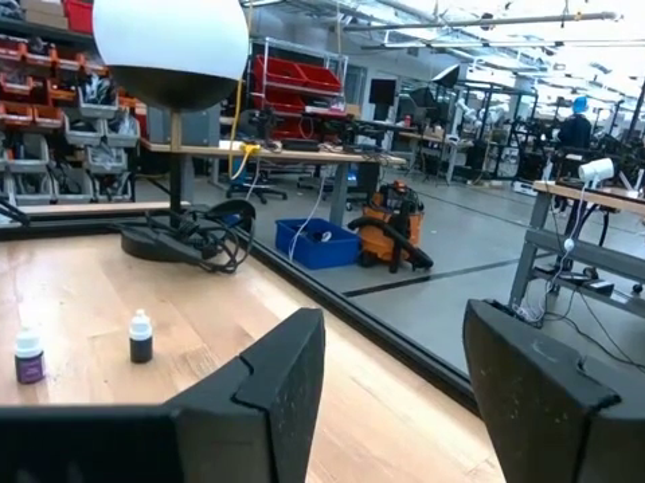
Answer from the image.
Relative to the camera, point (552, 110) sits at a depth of 4.6 m.
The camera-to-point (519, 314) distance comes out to 2.4 m.
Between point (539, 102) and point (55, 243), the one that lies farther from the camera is point (539, 102).
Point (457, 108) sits 4.8 m from the camera.
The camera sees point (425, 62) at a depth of 4.9 m.
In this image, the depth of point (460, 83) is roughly 4.8 m.
